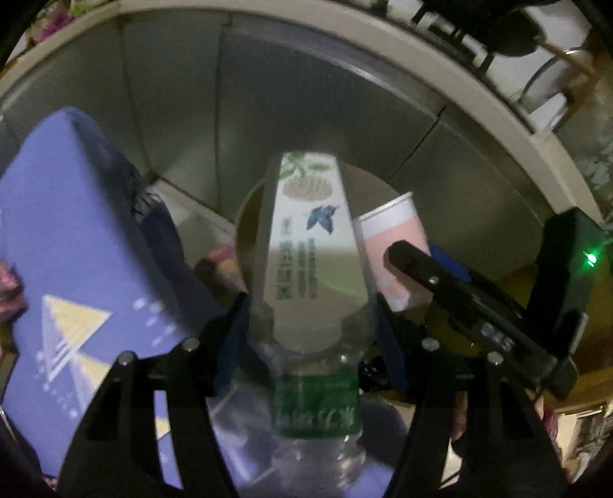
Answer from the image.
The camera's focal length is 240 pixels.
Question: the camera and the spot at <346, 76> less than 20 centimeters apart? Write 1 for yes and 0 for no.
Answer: 0

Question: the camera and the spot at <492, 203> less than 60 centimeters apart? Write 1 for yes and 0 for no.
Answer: 1

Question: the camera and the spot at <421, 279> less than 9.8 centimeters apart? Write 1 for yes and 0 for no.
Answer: 0

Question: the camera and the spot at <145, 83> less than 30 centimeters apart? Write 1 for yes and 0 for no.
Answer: 0

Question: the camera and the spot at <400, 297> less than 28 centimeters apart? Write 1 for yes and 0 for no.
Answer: 1

